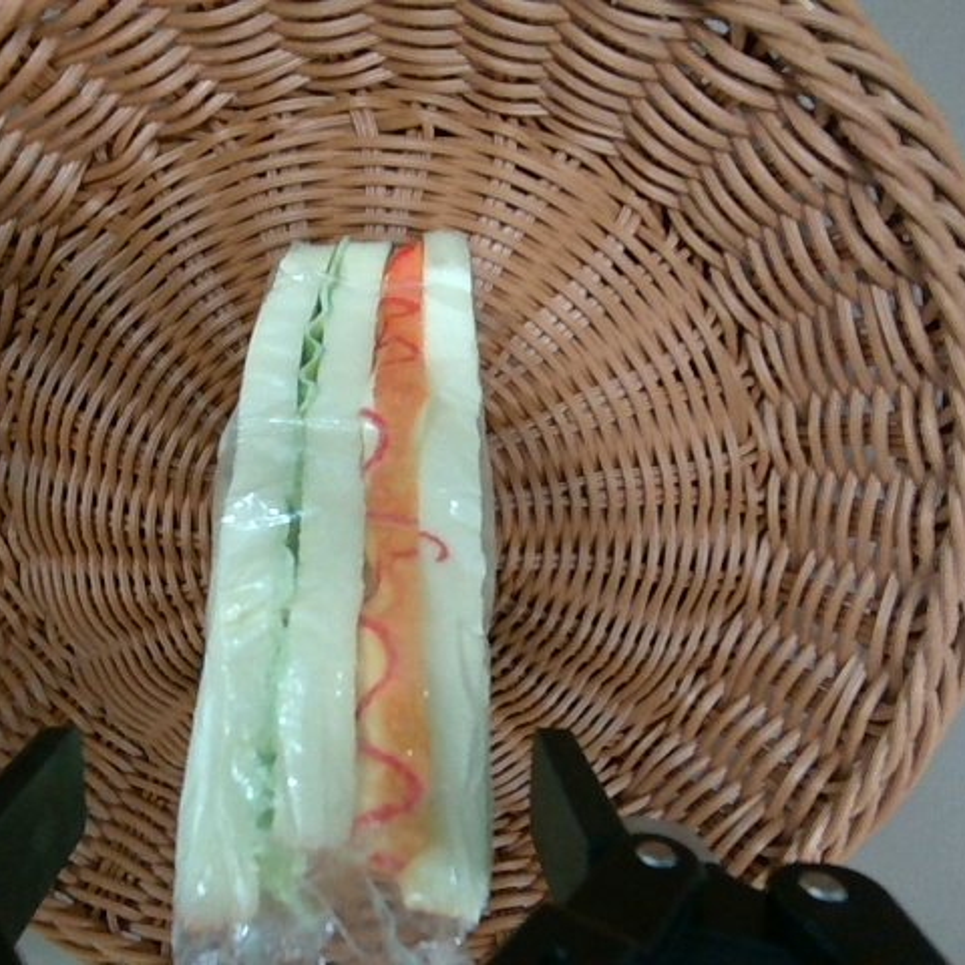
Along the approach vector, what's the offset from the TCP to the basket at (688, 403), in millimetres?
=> 58 millimetres more.
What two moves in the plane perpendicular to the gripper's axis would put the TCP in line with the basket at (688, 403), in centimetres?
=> It's 9.8 centimetres right and 6.8 centimetres up in the gripper's frame.
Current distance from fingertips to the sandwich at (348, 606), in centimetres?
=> 4.6 centimetres away.
